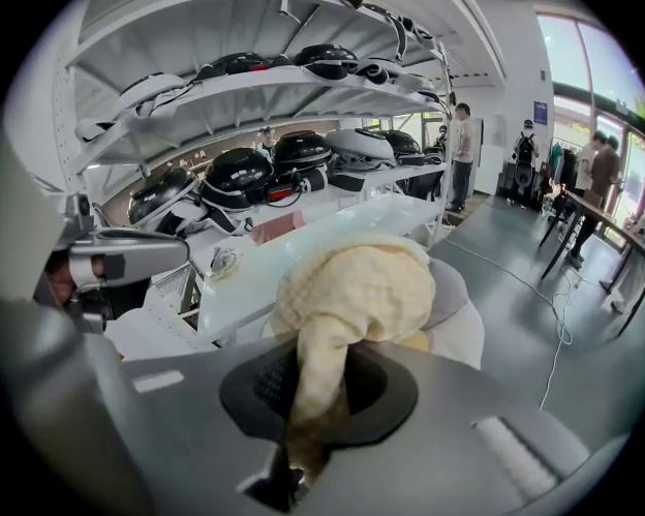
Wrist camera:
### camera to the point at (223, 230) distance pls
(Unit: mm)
About 394 mm.

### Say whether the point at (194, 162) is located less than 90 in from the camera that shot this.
no

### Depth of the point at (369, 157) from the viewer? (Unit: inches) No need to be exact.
26 in from the camera.

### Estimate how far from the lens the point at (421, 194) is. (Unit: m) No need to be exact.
Somewhere near 1.56 m.

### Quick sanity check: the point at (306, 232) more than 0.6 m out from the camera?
yes

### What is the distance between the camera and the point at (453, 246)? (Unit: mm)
Depth: 1238 mm.

